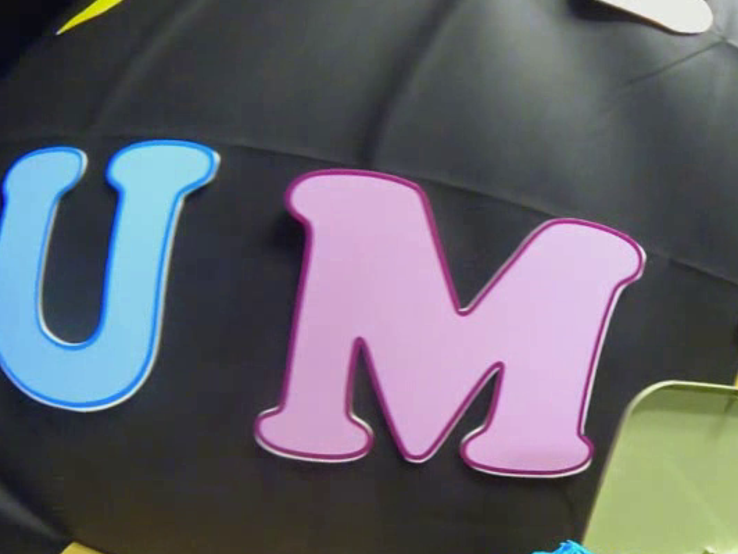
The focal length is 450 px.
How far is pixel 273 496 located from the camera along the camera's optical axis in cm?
42.6

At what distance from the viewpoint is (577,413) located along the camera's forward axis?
0.40 meters

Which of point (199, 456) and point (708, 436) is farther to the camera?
point (199, 456)

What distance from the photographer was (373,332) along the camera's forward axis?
0.41 meters

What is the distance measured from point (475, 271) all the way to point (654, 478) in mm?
260

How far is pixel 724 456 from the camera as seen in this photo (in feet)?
0.74

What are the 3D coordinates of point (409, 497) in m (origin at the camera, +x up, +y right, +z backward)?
(-0.261, 0.028, -0.420)

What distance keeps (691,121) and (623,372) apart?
374mm

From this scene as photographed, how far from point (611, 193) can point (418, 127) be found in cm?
21.5

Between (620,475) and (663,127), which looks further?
(663,127)

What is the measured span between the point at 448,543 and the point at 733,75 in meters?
0.83

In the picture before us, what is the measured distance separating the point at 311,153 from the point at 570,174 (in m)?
0.26

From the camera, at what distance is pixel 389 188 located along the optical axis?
1.359 ft

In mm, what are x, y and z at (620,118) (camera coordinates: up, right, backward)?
(221, 257, -422)

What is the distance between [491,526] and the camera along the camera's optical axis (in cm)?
41.8

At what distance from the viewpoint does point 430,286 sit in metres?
0.41

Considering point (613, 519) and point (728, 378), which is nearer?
point (613, 519)

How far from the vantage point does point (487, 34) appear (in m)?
0.44

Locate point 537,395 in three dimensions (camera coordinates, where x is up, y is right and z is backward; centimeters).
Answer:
(-13.5, 16.7, -40.7)

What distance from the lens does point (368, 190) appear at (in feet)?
1.36

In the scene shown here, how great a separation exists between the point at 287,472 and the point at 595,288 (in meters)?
0.39
